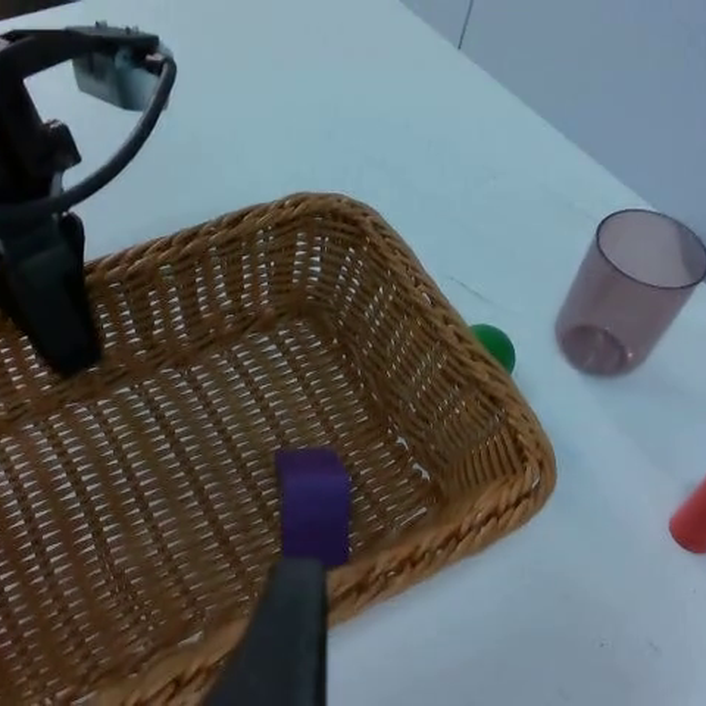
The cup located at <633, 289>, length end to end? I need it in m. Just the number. 0.113
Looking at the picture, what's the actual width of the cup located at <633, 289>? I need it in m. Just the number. 0.067
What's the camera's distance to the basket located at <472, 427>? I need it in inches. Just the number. 18.3
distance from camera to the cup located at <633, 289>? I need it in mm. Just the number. 551
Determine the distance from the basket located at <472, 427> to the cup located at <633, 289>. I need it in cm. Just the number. 16.4
